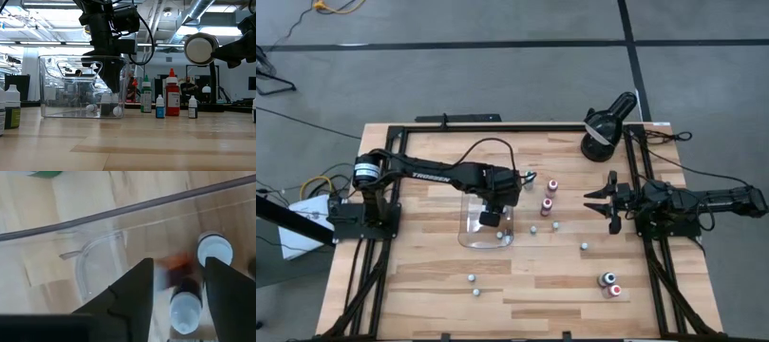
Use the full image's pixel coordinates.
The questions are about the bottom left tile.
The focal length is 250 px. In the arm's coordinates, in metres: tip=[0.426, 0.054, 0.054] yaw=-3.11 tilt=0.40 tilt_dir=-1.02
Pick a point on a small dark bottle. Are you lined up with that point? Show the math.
Small dark bottle: at (184, 304)
Where the gripper would land: (191, 255)
Offset right in the picture: about -0.001 m
Offset up in the picture: about -0.021 m
Picture right, in the arm's axes = (cos(yaw), sin(yaw)) = (cos(-3.11), sin(-3.11)) = (-1.000, -0.032)
Picture up, in the arm's axes = (-sin(yaw), cos(yaw)) = (0.032, -1.000)
Move = offset right * picture right + offset up * picture up = -0.001 * (-1.000, -0.032) + (-0.021) * (0.032, -1.000) = (0.000, 0.021) m
Target = tip + move = (0.426, 0.054) + (0.000, 0.021) = (0.426, 0.075) m
Length of the move = sqrt(0.000^2 + 0.021^2) = 0.021 m
Lined up (within 0.02 m)? 0.021 >= 0.02, so no
